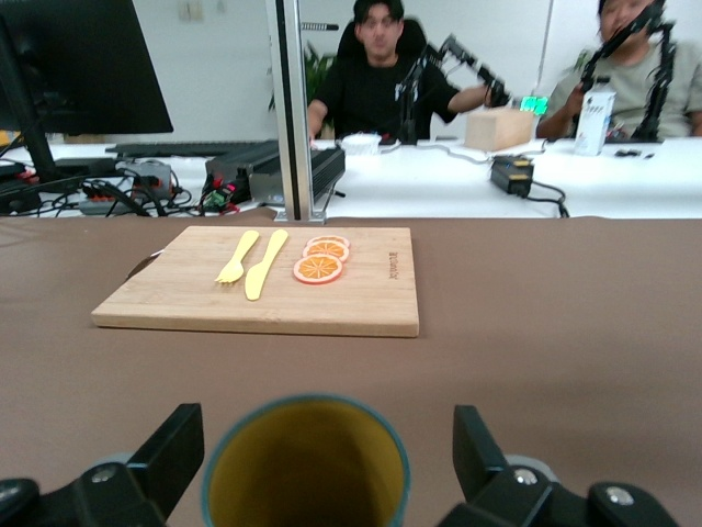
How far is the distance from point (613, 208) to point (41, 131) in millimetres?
1162

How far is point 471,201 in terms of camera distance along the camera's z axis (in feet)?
2.569

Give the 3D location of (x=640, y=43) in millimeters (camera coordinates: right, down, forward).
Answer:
(960, -755, 1418)

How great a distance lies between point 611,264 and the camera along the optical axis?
1.733ft

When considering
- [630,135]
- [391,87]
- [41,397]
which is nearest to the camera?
[41,397]

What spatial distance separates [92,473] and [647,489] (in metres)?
0.302

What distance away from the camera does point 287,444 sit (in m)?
0.204

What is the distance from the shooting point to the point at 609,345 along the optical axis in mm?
385

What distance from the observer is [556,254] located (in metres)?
0.557

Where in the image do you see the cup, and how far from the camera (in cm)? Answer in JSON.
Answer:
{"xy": [307, 467], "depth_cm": 21.3}

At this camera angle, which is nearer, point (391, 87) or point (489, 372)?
point (489, 372)

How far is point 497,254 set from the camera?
56.2 centimetres

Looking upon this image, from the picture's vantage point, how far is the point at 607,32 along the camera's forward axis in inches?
51.68

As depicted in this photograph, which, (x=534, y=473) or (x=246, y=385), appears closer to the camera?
(x=534, y=473)

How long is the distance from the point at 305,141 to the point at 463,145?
2.447 feet

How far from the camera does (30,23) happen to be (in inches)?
32.77

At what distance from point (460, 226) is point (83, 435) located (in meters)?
0.529

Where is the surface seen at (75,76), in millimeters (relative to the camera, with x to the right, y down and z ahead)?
(-580, -398, 875)
